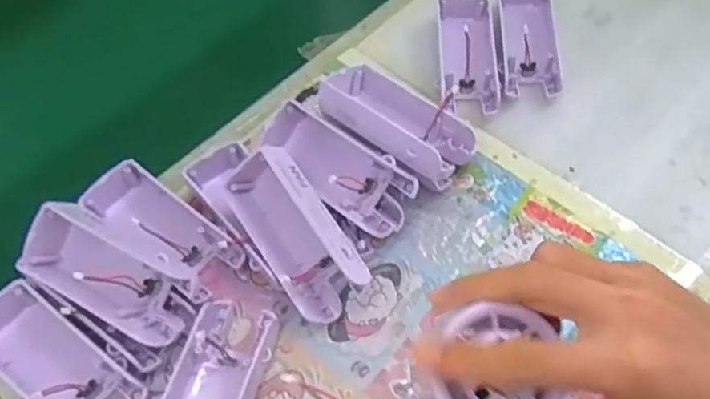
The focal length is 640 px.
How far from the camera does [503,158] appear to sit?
1.508 ft

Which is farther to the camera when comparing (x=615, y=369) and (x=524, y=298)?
(x=524, y=298)

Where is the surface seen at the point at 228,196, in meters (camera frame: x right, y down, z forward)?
(-0.078, -0.002, 0.420)

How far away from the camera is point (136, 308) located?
0.400m

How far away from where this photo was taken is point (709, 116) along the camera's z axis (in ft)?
1.519

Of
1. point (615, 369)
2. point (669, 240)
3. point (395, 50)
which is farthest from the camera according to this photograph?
point (395, 50)

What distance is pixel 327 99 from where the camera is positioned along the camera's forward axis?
0.444 metres

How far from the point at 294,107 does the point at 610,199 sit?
0.230m

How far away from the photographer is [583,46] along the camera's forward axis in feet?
1.646

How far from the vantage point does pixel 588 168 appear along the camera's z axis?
0.451 m

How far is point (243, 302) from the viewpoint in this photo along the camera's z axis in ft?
1.415

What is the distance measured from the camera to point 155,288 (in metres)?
0.408

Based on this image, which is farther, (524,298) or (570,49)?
(570,49)

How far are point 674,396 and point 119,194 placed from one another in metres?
0.372

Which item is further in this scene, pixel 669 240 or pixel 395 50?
pixel 395 50

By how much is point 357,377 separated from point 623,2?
379 mm

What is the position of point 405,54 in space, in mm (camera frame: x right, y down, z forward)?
(41, -118, 516)

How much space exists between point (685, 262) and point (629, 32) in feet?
0.675

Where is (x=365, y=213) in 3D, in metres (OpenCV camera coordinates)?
(0.008, 0.009, 0.420)

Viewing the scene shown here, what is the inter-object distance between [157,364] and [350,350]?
0.114 metres

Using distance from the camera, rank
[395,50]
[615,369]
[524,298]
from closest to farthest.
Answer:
[615,369] < [524,298] < [395,50]

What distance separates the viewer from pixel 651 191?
17.27 inches
